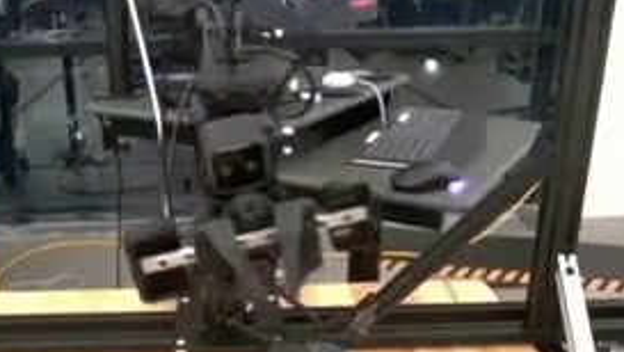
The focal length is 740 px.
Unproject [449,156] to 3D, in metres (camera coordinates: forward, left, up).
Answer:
(1.249, -0.220, 0.028)

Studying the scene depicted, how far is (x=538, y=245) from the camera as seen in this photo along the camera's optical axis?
2.639 feet

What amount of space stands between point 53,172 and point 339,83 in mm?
2297

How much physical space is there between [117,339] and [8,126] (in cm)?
283.6

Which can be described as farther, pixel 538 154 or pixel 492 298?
pixel 492 298

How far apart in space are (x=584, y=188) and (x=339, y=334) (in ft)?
0.961

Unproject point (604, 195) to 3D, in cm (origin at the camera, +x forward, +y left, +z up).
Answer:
(332.7, -124.8, -9.4)

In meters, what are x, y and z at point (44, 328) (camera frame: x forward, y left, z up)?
(0.820, 0.310, -0.176)

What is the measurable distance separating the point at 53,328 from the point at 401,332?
39.7cm

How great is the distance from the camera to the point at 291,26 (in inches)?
53.88

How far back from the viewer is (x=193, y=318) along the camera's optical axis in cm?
81.1

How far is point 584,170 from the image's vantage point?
772 mm

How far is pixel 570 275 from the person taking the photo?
2.586 ft

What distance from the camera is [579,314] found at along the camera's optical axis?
76.7 centimetres

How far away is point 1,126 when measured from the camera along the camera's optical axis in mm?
3339

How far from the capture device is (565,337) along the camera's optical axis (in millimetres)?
810

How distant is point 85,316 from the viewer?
84.4cm

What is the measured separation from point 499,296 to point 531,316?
7.6cm

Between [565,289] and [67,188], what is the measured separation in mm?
3015
